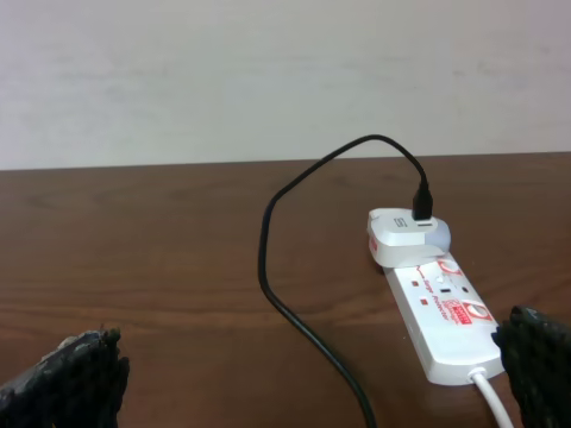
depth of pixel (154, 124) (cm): 59.6
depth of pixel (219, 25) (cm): 52.8
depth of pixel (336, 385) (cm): 27.0
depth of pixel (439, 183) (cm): 53.7
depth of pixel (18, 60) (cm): 54.7
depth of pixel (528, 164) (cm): 58.8
